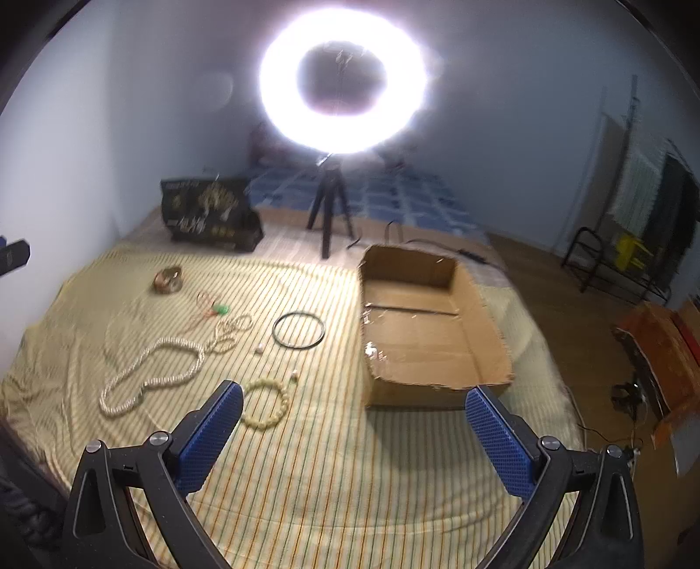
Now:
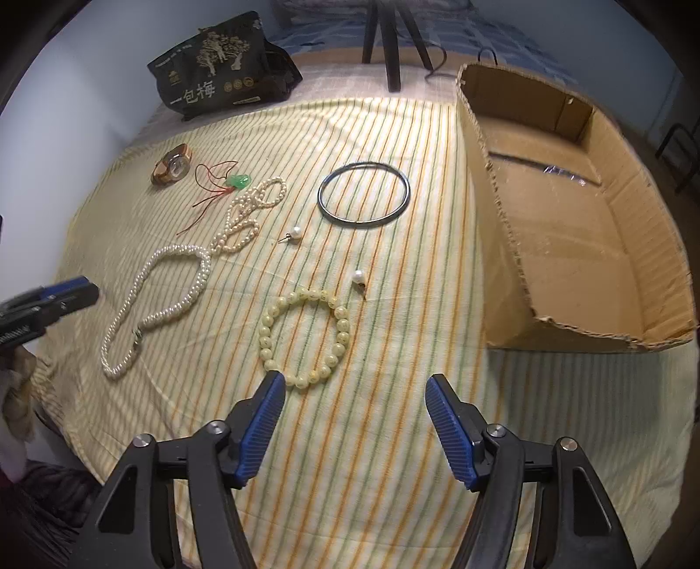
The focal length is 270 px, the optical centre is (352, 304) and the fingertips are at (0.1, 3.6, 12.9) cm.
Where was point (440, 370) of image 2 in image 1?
[338, 419]
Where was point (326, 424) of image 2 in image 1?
[276, 447]
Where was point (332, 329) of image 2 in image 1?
[279, 399]
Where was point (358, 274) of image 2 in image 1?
[294, 372]
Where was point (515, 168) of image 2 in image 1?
[391, 314]
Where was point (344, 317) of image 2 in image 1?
[286, 392]
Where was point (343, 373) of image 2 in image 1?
[285, 421]
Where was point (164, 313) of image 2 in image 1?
[168, 380]
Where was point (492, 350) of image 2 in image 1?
[368, 411]
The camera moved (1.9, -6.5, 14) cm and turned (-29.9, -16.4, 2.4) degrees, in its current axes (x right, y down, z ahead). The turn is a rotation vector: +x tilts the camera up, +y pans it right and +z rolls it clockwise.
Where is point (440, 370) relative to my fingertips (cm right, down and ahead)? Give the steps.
Match in image 1: (338, 419)
Lens distortion: too large to triangulate
Depth: about 14.5 cm
Right of the camera: about 5.1 cm
Down from the camera: about 3.8 cm
From the fingertips = (right, down, depth) - fingertips = (5.1, 3.8, 14.5) - (0.1, 3.6, 12.9) = (5.0, 0.2, 1.6) cm
Between the fingers? maybe
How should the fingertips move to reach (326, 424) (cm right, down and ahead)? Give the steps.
Match in image 1: (276, 447)
Lens distortion: too large to triangulate
Depth: about 14.4 cm
Right of the camera: about -1.5 cm
Down from the camera: about 6.9 cm
From the fingertips = (right, down, depth) - fingertips = (-1.5, 6.9, 14.4) - (0.1, 3.6, 12.9) = (-1.6, 3.3, 1.5) cm
Between the fingers? no
